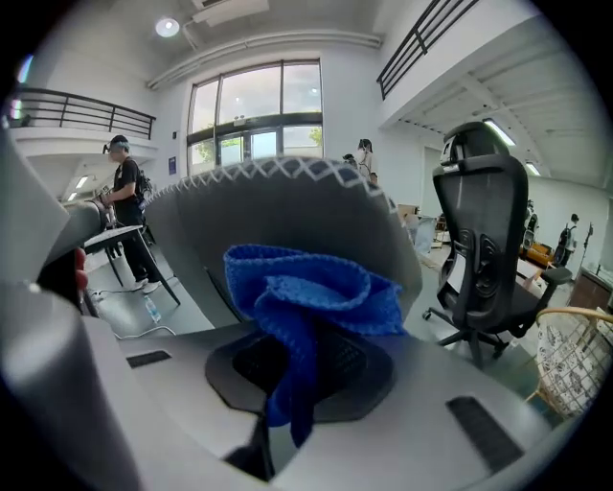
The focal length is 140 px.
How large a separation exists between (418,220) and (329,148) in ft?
8.01

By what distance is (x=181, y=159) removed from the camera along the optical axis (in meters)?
2.81

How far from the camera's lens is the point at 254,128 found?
2788 millimetres

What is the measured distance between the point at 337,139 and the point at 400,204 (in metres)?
2.05

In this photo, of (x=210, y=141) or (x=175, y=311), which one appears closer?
(x=175, y=311)

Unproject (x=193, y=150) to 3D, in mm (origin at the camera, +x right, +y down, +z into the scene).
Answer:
(-3025, -2573, 2963)

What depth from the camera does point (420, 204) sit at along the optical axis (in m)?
3.00

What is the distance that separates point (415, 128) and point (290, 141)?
2.98 metres

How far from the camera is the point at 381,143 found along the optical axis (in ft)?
8.43

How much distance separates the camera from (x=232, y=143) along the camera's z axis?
2.94 m

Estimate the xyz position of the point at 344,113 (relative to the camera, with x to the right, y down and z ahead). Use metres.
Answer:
(0.831, -2.771, 2.404)

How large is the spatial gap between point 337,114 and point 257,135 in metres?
1.89

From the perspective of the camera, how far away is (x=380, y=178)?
2.84 meters

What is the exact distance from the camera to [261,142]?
294.5 centimetres

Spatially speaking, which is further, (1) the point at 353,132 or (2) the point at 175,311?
(1) the point at 353,132

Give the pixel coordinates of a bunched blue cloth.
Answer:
[307,293]

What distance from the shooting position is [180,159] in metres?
2.79
